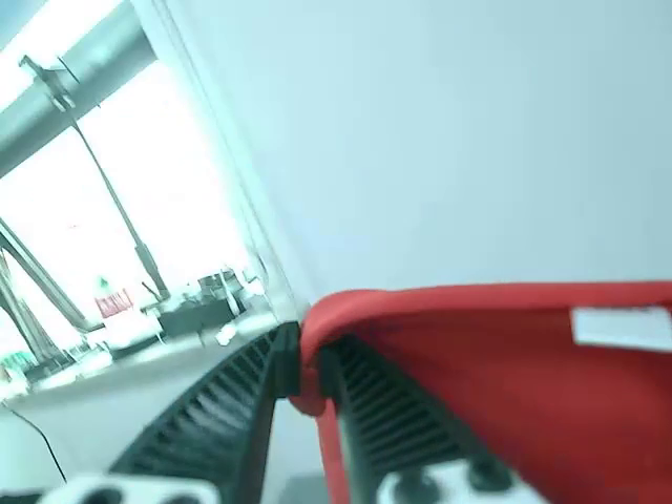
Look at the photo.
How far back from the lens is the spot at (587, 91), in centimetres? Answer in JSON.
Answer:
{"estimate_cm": 53.7}
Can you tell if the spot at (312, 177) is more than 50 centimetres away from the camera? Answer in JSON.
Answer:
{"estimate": true}
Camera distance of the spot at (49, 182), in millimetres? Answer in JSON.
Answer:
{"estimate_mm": 1104}
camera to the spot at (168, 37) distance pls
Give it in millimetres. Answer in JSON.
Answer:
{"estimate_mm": 684}
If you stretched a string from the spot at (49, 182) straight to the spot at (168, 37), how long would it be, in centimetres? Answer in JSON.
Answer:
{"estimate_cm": 61.3}
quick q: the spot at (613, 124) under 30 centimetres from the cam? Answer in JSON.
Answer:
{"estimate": false}
